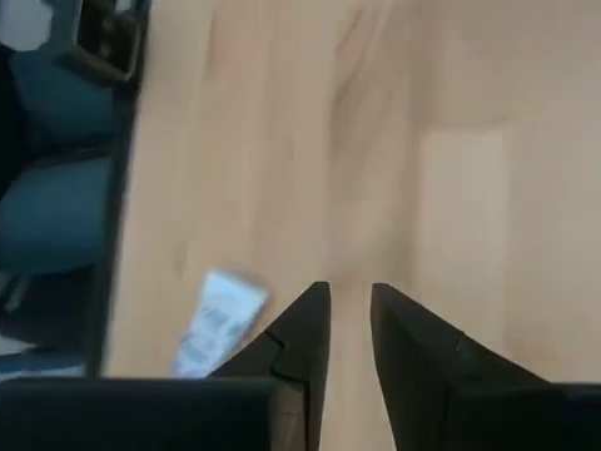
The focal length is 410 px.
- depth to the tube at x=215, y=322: 9.1 inches
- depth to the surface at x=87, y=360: 11.3 inches
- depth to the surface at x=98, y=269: 11.5 inches
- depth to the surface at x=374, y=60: 8.9 inches
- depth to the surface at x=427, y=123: 8.2 inches
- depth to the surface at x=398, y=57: 8.7 inches
